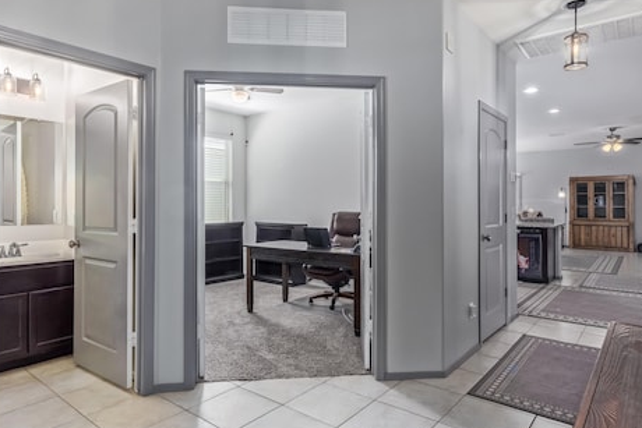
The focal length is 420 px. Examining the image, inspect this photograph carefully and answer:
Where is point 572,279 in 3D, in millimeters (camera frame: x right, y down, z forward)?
(3982, 1020, 6739)

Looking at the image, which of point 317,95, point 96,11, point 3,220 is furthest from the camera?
point 317,95

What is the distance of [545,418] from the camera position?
2.52 m

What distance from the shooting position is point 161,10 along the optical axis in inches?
106

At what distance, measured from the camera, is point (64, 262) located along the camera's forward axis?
3.35 metres

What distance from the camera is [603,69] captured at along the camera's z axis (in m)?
4.82

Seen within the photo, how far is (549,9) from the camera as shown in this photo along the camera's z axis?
3.18 m

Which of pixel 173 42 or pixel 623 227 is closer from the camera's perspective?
pixel 173 42

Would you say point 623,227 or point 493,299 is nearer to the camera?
point 493,299

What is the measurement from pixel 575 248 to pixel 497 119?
9.09m

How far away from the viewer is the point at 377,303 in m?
2.93

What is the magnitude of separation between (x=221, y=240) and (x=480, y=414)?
15.4ft

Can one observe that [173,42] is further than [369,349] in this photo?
No

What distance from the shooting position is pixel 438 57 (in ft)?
9.50

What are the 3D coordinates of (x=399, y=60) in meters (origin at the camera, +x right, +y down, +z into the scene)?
(0.55, -1.08, 2.88)

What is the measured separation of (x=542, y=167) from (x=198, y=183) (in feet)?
38.1

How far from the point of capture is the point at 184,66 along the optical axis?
2712 mm

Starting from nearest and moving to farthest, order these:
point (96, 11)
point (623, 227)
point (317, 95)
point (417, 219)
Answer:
point (96, 11) → point (417, 219) → point (317, 95) → point (623, 227)

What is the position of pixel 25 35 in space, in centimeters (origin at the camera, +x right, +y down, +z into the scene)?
(-153, -93, 211)

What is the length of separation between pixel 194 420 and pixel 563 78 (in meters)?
5.42

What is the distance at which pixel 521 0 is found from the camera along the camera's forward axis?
9.96ft

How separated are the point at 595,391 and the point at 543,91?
5730 millimetres

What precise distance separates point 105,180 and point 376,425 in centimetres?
236
